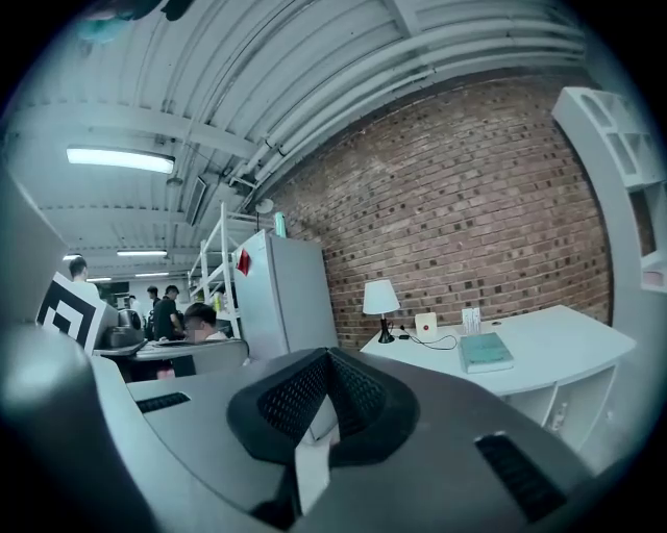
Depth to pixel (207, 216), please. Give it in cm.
Roughly 187.3 cm.
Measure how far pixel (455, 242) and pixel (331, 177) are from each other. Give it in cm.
Roughly 102.8 cm.
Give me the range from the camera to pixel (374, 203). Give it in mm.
Roughly 1010 mm.
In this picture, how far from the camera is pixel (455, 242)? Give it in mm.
Roughly 748 mm.
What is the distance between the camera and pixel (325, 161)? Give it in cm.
Roughly 122.1 cm.
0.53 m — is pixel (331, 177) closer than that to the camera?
Nope.
